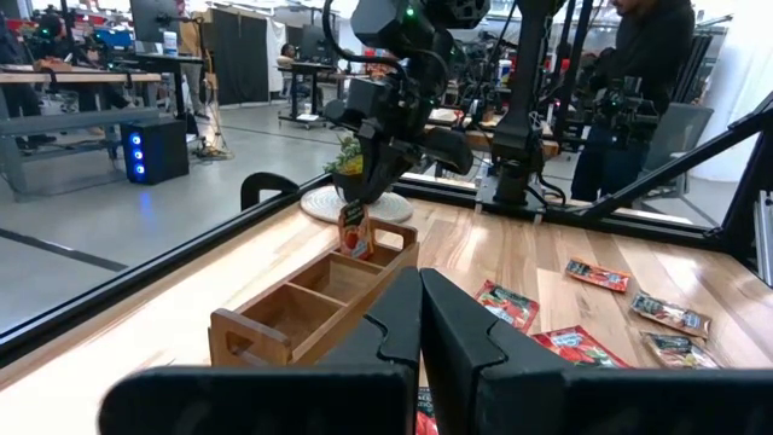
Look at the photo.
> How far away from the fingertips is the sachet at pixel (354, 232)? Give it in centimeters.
33.3
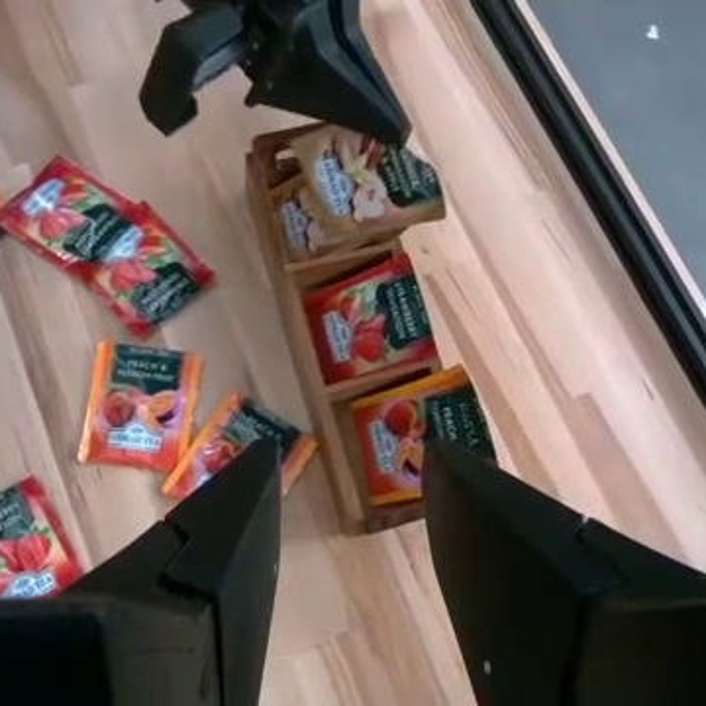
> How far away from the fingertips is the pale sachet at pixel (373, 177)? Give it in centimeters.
27.5
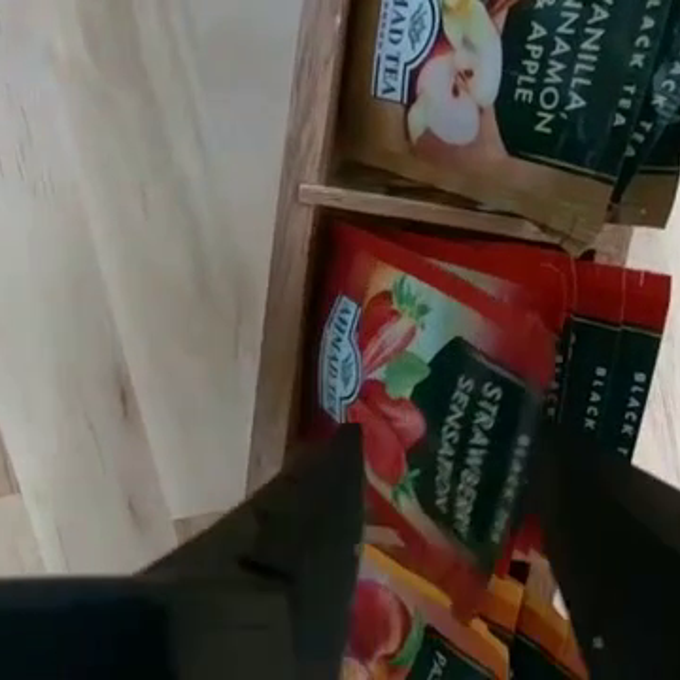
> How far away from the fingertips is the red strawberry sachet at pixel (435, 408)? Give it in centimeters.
2.6
